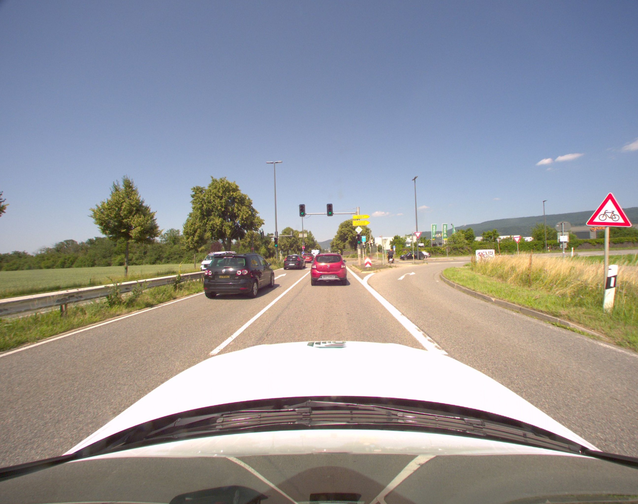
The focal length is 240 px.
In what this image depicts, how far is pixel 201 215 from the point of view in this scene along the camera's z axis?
45945 millimetres

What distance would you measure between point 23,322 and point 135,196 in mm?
23417

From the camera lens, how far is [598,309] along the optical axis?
4788 millimetres

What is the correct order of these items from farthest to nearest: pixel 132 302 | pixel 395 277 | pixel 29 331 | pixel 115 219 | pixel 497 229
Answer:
pixel 497 229 → pixel 115 219 → pixel 395 277 → pixel 132 302 → pixel 29 331

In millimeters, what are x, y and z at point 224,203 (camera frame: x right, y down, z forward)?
(-17996, -8498, 43424)

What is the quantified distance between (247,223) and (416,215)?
30.5m

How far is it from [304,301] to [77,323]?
534 cm

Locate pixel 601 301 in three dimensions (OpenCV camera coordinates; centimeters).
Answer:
(562, 102, 483)

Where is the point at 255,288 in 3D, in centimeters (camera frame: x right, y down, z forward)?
(-240, 132, 848)

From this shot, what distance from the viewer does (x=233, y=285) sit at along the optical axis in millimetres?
7427

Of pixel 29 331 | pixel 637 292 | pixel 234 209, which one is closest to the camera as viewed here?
pixel 29 331

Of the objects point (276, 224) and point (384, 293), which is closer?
point (384, 293)

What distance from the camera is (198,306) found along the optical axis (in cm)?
704

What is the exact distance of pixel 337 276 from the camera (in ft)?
35.1

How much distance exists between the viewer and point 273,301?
7.50m

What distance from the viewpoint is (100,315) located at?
5795 mm

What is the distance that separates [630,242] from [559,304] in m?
65.1

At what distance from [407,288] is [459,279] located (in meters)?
2.84

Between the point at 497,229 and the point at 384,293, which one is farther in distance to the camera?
the point at 497,229

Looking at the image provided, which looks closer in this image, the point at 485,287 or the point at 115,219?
the point at 485,287

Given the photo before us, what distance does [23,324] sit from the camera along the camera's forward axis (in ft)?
16.3

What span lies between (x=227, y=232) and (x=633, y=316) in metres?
45.5

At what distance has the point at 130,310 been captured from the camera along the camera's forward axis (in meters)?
6.43
